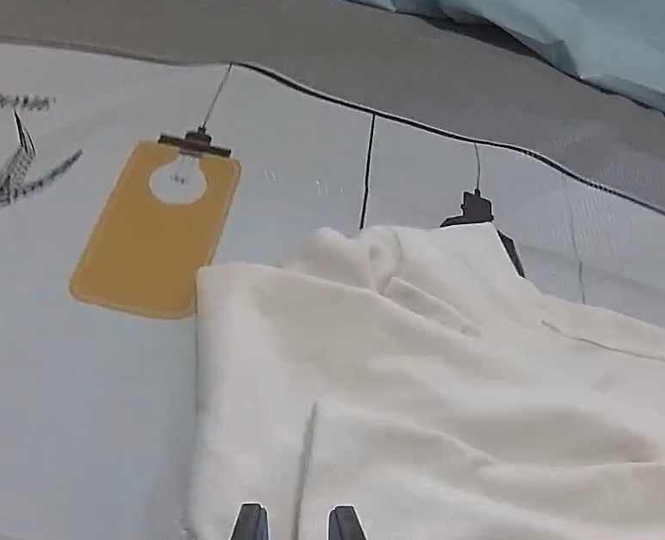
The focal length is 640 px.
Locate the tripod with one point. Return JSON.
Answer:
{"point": null}
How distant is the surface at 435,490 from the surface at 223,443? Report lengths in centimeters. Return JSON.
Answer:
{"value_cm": 8.2}
